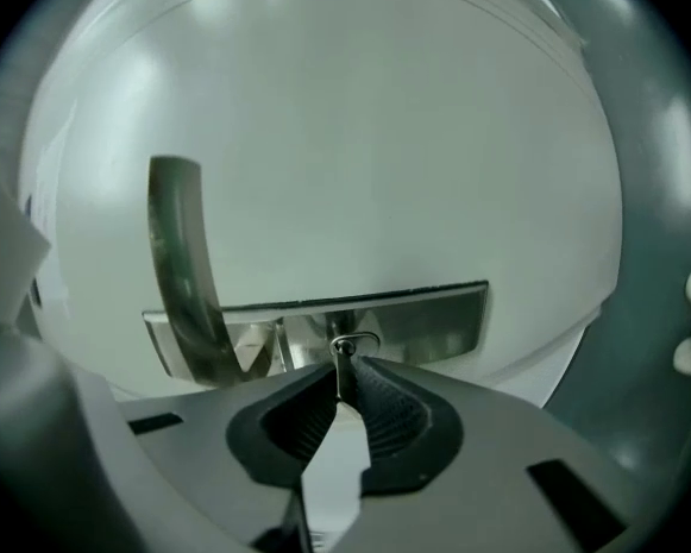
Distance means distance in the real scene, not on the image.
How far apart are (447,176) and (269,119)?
0.140 m

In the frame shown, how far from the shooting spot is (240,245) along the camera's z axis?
0.384 feet

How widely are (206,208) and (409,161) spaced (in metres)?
0.155

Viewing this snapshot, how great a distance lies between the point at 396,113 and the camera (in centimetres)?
10.3

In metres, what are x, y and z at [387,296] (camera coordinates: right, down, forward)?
(0.032, 0.016, 0.136)

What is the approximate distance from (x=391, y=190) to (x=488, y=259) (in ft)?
0.365

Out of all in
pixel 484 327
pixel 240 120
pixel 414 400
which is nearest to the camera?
pixel 414 400

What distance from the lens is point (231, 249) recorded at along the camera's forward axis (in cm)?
11.7

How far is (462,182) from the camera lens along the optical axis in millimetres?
123

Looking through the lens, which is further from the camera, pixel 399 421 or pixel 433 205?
pixel 433 205

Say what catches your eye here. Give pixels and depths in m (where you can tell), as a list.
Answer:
- key (344, 354)
- curved door handle (184, 269)
- lock plate (421, 320): 0.142 m

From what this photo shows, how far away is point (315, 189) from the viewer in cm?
11.6

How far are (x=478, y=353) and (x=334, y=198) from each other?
8.20 inches

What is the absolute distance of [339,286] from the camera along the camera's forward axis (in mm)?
130

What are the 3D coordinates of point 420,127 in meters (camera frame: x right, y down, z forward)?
(0.057, -0.113, 0.108)

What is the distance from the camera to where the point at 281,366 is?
138 mm

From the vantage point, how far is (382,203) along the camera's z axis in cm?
12.2

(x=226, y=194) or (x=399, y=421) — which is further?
(x=226, y=194)
